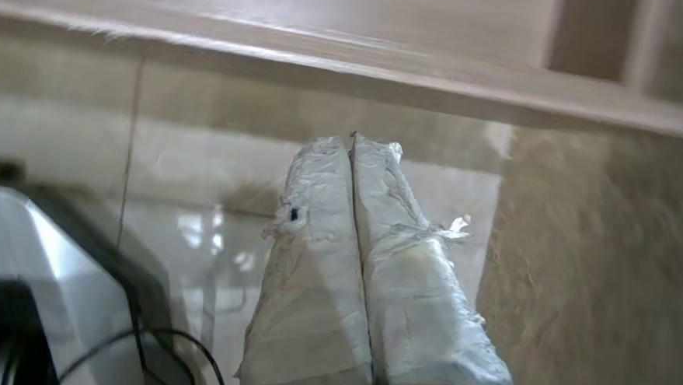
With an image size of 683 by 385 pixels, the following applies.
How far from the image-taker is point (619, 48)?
1.396ft

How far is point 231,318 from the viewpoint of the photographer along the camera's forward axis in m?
0.77

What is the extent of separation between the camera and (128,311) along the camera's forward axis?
1.756ft

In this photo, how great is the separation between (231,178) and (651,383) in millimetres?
553

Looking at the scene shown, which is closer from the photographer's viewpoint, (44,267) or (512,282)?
(44,267)

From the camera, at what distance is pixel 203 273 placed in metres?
0.76

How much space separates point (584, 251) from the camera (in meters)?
0.62

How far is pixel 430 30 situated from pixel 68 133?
20.31 inches

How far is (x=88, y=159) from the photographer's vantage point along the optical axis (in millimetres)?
699

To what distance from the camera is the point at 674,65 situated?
51.3cm

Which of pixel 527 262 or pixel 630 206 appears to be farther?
pixel 527 262

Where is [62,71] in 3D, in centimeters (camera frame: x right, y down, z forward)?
(-39.1, -16.9, 67.5)

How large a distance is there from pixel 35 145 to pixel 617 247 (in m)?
0.75

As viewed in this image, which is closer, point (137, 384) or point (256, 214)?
point (137, 384)

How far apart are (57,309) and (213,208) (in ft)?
0.92

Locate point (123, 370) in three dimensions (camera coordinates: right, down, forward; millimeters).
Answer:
(-239, 195, 538)

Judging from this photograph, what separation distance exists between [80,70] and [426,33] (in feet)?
1.59

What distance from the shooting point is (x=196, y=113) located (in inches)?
28.21

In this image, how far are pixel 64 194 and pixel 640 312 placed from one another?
727 millimetres

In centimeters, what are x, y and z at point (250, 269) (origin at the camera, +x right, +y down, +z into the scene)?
(-14.0, 11.8, 76.6)

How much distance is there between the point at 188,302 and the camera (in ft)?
2.49
